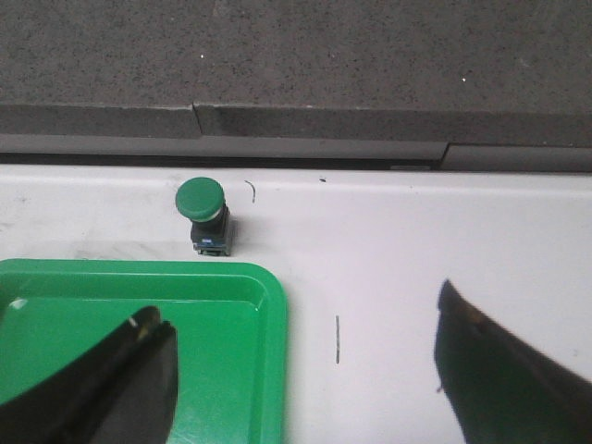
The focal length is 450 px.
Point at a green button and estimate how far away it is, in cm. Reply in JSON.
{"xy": [200, 196], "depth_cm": 35.2}
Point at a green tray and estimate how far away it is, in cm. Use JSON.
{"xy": [60, 305], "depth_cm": 38.6}
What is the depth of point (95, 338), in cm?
37.2
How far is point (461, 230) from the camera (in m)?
0.416
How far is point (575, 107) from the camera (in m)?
0.367
